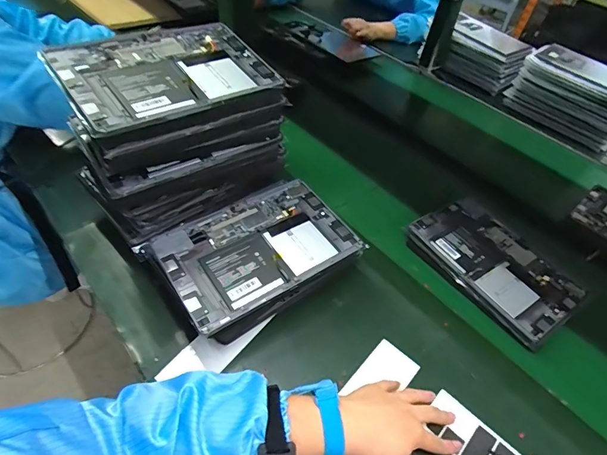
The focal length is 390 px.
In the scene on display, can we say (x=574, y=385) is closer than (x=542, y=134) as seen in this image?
Yes

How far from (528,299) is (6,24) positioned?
0.88 metres

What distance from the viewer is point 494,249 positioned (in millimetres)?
649

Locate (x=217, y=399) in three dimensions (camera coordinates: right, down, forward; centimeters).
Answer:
(-8.5, 16.9, 38.0)

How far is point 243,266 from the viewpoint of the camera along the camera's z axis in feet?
1.69

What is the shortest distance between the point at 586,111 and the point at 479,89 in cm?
27.3

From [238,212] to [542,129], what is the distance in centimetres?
87.4

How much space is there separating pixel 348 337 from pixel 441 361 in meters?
0.13

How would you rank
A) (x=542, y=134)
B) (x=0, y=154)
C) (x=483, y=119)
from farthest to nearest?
(x=483, y=119) > (x=542, y=134) > (x=0, y=154)

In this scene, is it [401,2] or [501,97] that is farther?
[401,2]

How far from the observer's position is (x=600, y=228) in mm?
722

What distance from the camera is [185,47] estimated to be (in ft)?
1.78

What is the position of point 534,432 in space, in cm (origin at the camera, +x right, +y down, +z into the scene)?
(28.2, 25.1, 47.2)

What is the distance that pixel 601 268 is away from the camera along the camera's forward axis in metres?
0.68

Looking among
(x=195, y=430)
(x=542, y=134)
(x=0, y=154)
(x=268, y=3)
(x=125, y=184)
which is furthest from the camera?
(x=268, y=3)

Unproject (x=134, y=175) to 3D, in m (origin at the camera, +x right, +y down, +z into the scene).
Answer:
(-0.219, -0.067, 0.504)

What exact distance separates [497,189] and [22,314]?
1576 millimetres

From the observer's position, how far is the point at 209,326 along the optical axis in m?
0.45

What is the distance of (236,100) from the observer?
504 millimetres

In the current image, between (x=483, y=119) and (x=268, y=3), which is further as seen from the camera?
(x=268, y=3)

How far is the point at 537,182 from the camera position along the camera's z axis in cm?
110.5

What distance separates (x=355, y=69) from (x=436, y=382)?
919 mm

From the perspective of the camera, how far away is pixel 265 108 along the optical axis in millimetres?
542
